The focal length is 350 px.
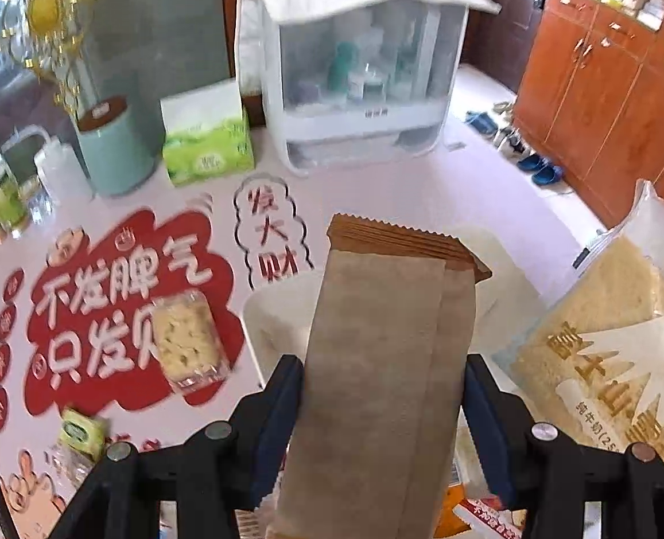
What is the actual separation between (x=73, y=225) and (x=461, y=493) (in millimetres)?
624

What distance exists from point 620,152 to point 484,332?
63.91 inches

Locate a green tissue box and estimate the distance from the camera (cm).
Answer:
(206, 144), 45.7 cm

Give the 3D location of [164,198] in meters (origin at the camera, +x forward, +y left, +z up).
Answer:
(0.479, 0.251, 0.105)

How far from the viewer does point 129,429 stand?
11.27 inches

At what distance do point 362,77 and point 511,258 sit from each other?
0.283 metres

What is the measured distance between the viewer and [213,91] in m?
0.458

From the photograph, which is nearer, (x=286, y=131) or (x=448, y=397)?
(x=448, y=397)

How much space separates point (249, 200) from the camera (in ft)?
1.535

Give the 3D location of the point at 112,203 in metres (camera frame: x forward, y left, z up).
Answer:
(0.479, 0.354, 0.104)

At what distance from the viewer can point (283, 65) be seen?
347 mm

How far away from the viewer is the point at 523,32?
1.941 m

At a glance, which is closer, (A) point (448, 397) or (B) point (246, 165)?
(A) point (448, 397)

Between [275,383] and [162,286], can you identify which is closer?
[275,383]

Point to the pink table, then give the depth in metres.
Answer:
(379, 190), 0.478 metres

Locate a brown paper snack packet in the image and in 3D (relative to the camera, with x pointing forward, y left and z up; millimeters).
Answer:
[379, 379], at (103, -14, -33)

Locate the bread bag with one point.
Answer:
(625, 374)

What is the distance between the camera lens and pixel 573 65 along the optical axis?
4.207 ft

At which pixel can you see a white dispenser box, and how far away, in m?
(356,58), 0.378 m

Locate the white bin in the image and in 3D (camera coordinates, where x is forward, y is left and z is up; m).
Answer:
[275, 311], at (0.304, 0.049, -0.036)

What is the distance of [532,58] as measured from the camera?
1522 mm

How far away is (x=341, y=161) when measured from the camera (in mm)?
492

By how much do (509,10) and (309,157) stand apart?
109.73 inches
